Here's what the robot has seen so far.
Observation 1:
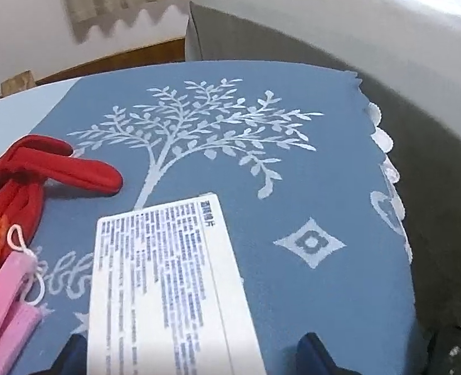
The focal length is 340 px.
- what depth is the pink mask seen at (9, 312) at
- In camera coordinates, the pink mask seen at (9, 312) has a depth of 131mm.
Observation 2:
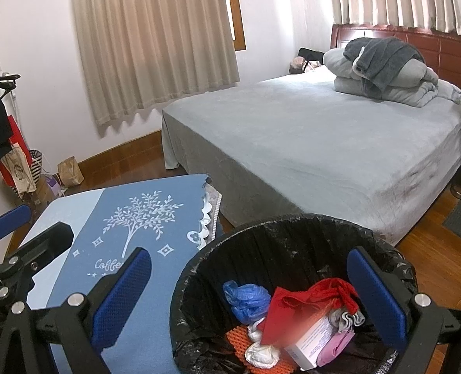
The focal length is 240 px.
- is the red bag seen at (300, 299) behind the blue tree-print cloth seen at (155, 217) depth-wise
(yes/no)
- No
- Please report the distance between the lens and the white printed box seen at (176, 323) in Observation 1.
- In camera coordinates, the white printed box seen at (176, 323) in Observation 1 has a depth of 106mm.
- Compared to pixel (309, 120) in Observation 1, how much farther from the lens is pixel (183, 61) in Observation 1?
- The camera's distance to pixel (183, 61) in Observation 1 is greater than its distance to pixel (309, 120) in Observation 1 by 1821mm.
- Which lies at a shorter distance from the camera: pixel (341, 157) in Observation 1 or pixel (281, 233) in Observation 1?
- Depth-wise, of pixel (341, 157) in Observation 1 and pixel (281, 233) in Observation 1, the nearer is pixel (281, 233) in Observation 1.
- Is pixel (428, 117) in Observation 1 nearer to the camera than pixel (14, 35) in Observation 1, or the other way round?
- Between pixel (14, 35) in Observation 1 and pixel (428, 117) in Observation 1, the one closer to the camera is pixel (428, 117) in Observation 1.
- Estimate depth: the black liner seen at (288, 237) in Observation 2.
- The range from the camera to the black liner seen at (288, 237) in Observation 2 is 412mm.
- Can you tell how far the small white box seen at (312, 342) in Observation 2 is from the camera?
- The small white box seen at (312, 342) in Observation 2 sits 299mm from the camera.
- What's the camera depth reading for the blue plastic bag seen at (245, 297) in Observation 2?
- Looking through the camera, the blue plastic bag seen at (245, 297) in Observation 2 is about 375mm away.
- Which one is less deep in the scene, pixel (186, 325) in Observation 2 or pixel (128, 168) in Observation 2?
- Of pixel (186, 325) in Observation 2 and pixel (128, 168) in Observation 2, the one in front from the camera's view is pixel (186, 325) in Observation 2.
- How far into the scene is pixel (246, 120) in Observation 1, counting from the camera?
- The camera is separated from pixel (246, 120) in Observation 1 by 271mm.
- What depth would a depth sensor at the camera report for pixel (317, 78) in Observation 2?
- The estimated depth of pixel (317, 78) in Observation 2 from the camera is 1884mm.
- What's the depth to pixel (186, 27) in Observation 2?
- The estimated depth of pixel (186, 27) in Observation 2 from the camera is 1912mm.
